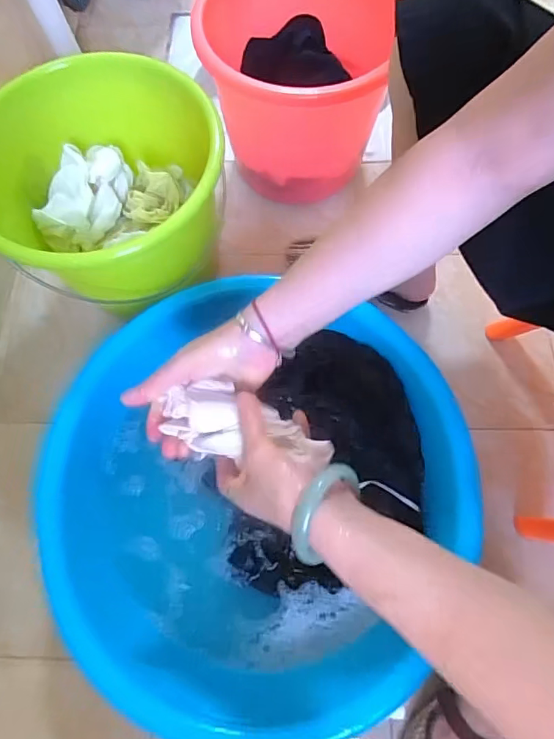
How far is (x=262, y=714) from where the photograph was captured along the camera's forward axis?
1.747 ft

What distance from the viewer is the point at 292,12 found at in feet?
2.259

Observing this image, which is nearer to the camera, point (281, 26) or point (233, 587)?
point (233, 587)

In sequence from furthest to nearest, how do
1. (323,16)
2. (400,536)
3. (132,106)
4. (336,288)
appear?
(323,16) → (132,106) → (336,288) → (400,536)

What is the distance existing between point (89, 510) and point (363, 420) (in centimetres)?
36.5

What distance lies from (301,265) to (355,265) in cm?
4.5

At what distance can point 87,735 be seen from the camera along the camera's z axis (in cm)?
66.7

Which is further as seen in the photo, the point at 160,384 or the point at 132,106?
the point at 132,106

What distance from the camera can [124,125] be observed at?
2.120 feet

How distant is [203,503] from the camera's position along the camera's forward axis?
0.646 metres

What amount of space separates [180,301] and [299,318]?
0.280 m

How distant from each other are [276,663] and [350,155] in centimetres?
68.4

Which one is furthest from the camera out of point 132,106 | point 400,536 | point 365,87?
point 132,106

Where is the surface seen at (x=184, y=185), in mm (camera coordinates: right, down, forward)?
(-138, -280, 662)

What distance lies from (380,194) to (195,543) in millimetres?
498

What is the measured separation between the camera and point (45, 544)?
58.7 cm

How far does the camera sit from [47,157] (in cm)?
65.1

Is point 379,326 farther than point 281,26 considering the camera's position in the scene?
No

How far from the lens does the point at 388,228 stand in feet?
1.082

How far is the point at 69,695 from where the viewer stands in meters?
0.678

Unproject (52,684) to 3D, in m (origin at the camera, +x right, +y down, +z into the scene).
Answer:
(-0.289, 0.393, 0.680)

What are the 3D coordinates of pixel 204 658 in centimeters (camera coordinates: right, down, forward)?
(-8.1, 31.3, 58.8)

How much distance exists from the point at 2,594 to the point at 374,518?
641 millimetres
